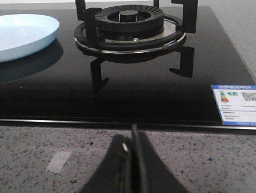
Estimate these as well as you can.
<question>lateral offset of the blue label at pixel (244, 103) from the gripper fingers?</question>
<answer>right 10.5 centimetres</answer>
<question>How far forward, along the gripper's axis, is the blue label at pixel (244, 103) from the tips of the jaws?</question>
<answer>about 13.1 centimetres</answer>
